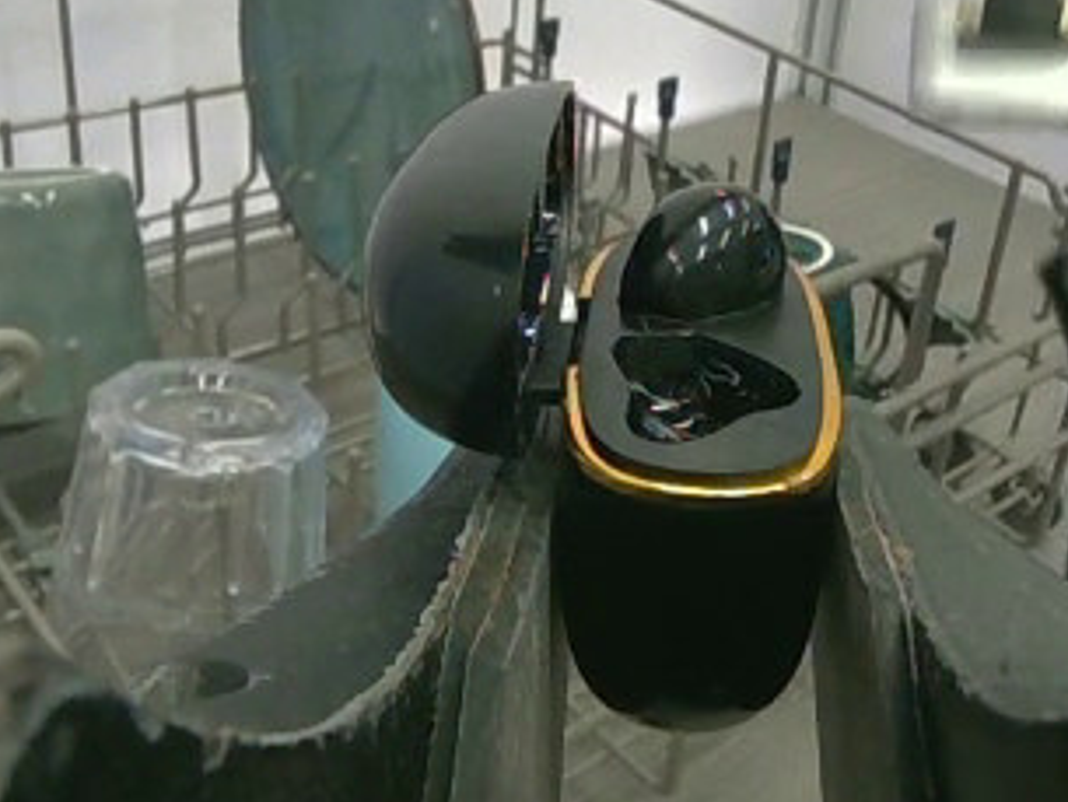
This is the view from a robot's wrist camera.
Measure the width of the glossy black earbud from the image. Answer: Maybe 1.4 cm.
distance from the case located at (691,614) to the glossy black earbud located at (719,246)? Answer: About 3.3 cm apart.
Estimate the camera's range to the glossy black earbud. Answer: Maybe 12.6 cm.
